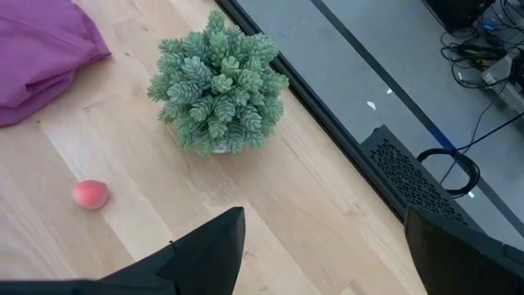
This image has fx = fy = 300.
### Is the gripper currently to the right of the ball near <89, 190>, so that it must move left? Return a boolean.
True

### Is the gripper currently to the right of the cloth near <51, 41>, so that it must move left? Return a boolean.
True

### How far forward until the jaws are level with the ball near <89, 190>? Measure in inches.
It's 7.9 in.

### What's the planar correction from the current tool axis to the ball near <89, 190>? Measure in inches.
Shift 9.4 in left and 3.2 in down.

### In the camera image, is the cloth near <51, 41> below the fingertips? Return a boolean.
False.

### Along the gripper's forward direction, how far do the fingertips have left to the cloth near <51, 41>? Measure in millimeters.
Around 297 mm forward.

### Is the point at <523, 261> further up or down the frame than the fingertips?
In the frame, the point at <523, 261> appears further down.

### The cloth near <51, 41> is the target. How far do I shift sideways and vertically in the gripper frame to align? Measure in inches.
Move 12.2 in left and 2.9 in up.

